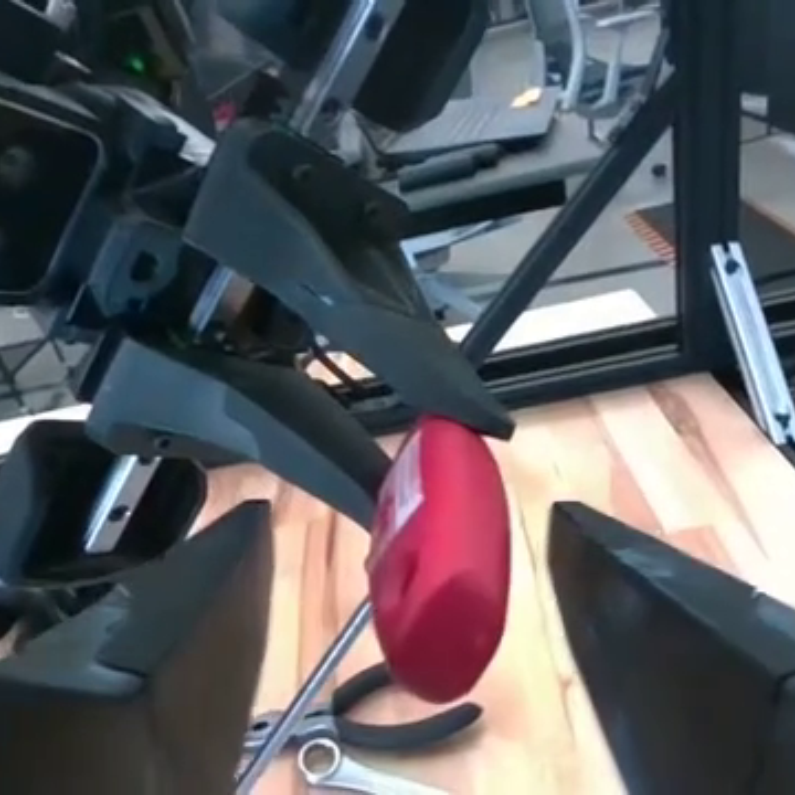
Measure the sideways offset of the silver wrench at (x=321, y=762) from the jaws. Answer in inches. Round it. Best guess: 1 in left.
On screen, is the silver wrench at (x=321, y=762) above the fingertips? No.
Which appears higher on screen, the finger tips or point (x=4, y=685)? In the shot, the finger tips appear higher than point (x=4, y=685).
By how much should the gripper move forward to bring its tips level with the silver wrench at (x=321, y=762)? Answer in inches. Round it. 7 in or so.
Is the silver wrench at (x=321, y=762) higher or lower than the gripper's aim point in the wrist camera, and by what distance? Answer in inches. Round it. Offset is 9 in down.
